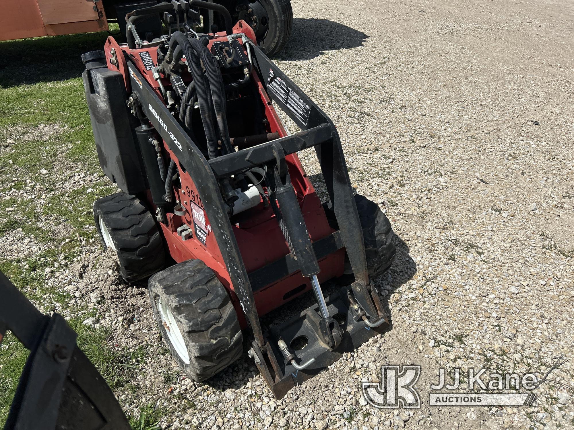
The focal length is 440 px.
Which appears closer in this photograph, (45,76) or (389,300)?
(389,300)

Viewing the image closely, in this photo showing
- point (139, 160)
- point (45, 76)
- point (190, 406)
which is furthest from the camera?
point (45, 76)

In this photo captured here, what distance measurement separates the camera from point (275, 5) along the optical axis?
8273mm

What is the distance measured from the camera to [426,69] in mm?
8039

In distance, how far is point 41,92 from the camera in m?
7.94

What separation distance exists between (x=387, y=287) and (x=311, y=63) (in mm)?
6078

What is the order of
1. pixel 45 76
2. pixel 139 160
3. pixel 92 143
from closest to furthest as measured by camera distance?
pixel 139 160 → pixel 92 143 → pixel 45 76

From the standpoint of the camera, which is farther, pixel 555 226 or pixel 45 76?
pixel 45 76

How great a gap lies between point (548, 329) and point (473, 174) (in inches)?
92.9

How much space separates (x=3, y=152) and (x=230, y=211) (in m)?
4.76

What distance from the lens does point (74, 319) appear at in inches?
140

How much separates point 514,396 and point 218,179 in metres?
2.40

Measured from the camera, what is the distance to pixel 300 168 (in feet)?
11.2

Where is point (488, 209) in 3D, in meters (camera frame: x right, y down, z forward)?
(2.15, -0.06, 4.68)

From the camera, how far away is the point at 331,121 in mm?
2955

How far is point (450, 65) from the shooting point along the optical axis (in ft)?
26.8

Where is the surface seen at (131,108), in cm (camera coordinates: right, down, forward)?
(-116, -79, 325)

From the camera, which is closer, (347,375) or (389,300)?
(347,375)

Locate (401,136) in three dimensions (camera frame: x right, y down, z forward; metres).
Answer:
(1.58, -1.09, 6.08)

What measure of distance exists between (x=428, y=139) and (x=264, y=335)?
4143mm

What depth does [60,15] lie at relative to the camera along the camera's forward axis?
24.9 feet

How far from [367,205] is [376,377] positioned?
1.26 meters

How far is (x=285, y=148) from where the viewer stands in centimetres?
277
